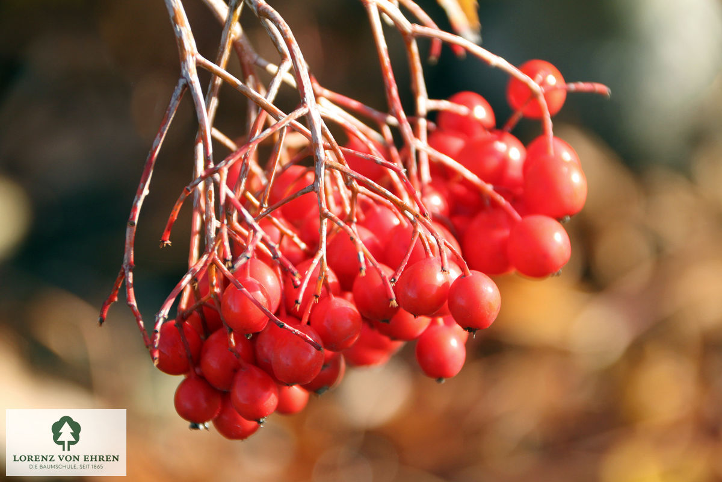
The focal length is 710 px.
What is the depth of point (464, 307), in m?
0.099
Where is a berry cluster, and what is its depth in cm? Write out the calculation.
Pixel: (372, 265)
Edge pixels: (176, 392), (569, 147)
Span in the image = √((569 − 176)² + (392 − 147)²) = 463 px
Real span ≈ 7.3 cm
Depth = focal length × real span / span in the image = 710 × 7.3 / 463 = 11.2 cm
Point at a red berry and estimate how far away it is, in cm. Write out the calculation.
Pixel: (495, 159)
Edge pixels: (462, 149), (521, 167)
Span in the image = √((521 − 462)² + (167 − 149)²) = 62 px
Real span ≈ 1.1 cm
Depth = focal length × real span / span in the image = 710 × 1.1 / 62 = 12.6 cm
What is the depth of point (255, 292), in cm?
9.8
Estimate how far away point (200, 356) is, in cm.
11.1
